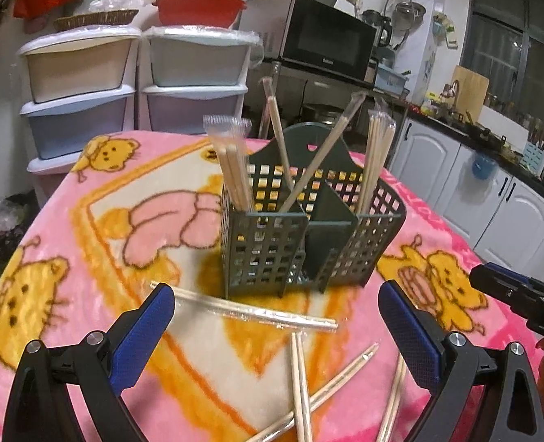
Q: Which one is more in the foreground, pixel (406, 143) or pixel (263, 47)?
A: pixel (263, 47)
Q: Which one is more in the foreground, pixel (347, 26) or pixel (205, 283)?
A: pixel (205, 283)
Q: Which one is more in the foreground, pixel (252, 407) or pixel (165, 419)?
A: pixel (165, 419)
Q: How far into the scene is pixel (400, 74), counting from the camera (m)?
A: 1.229m
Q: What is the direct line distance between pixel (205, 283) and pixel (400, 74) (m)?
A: 1.640m
